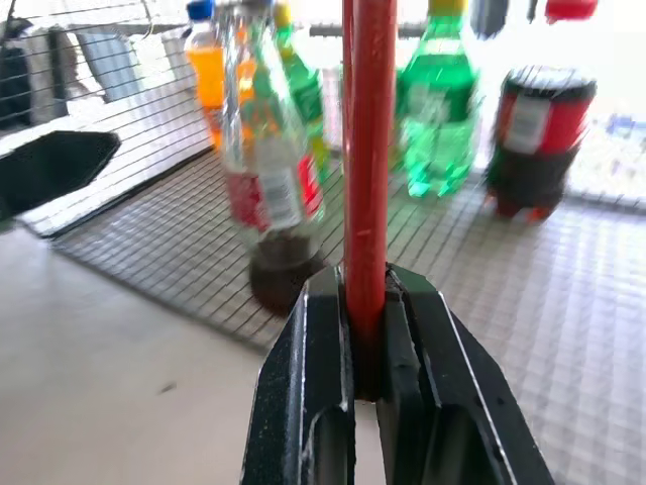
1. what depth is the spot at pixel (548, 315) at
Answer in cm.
Maybe 25.0 cm.
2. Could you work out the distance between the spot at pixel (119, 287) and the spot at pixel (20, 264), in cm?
Roughly 11.3 cm in a straight line.
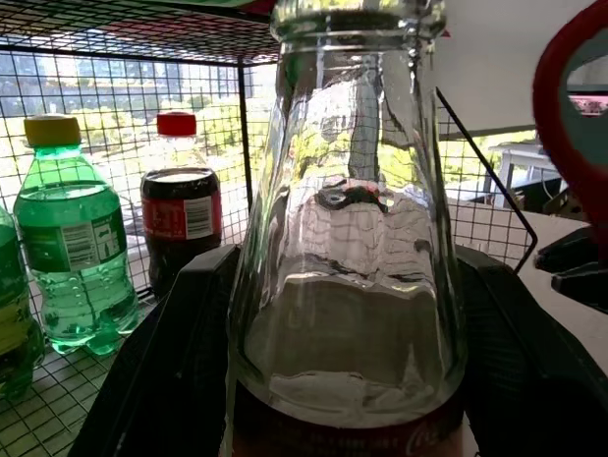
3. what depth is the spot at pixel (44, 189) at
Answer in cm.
Maybe 23.6 cm.
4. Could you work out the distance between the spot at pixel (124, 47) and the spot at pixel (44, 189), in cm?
Roughly 12.4 cm in a straight line.
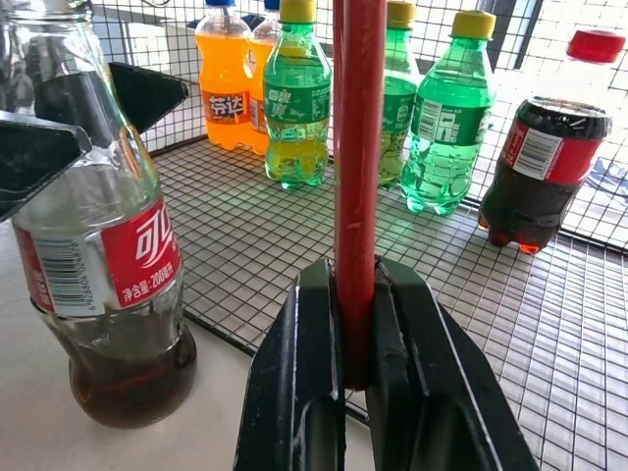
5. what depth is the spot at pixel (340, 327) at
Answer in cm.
Maybe 6.9 cm.
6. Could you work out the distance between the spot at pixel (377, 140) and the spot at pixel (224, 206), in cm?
Roughly 30.0 cm in a straight line.
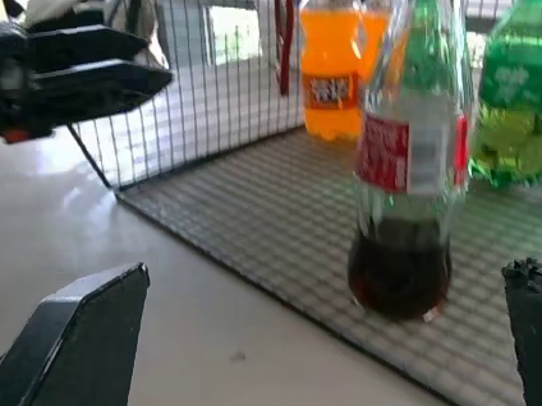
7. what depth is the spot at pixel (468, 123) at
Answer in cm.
Maybe 22.9 cm.
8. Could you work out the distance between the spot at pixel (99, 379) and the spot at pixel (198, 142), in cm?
Roughly 44.6 cm in a straight line.
